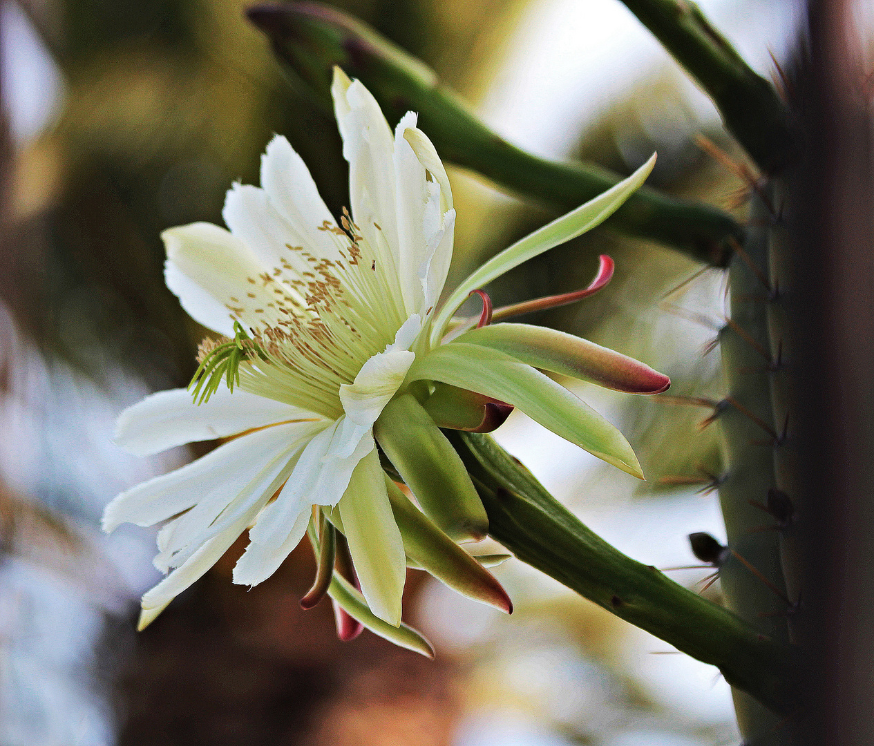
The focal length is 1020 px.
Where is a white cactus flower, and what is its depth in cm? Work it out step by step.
Pixel: (343, 366)
Endpoints: (142, 624), (649, 165)
Span in pixels = √((649 - 142)² + (624 - 165)²) = 684 px
Real span ≈ 16.0 cm
Distance = focal length × real span / span in pixels = 1020 × 16.0 / 684 = 23.9 cm
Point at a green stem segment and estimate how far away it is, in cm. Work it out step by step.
Pixel: (620, 577)
Endpoints: (449, 435), (792, 697)
Span in pixels = √((792 - 449)² + (697 - 435)²) = 432 px
Real span ≈ 8.9 cm
Distance = focal length × real span / span in pixels = 1020 × 8.9 / 432 = 21.0 cm
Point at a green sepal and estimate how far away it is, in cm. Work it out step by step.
Pixel: (528, 398)
Endpoints: (434, 350), (640, 465)
Span in pixels = √((640 - 434)² + (465 - 350)²) = 236 px
Real span ≈ 4.7 cm
Distance = focal length × real span / span in pixels = 1020 × 4.7 / 236 = 20.3 cm
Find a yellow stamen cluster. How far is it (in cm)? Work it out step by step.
Pixel: (307, 324)
Endpoints: (201, 399), (381, 266)
Span in pixels = √((381 - 201)² + (399 - 266)²) = 224 px
Real span ≈ 5.7 cm
Distance = focal length × real span / span in pixels = 1020 × 5.7 / 224 = 26.0 cm
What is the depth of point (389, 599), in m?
0.203
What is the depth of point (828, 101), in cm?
19.9
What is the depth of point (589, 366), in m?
0.203
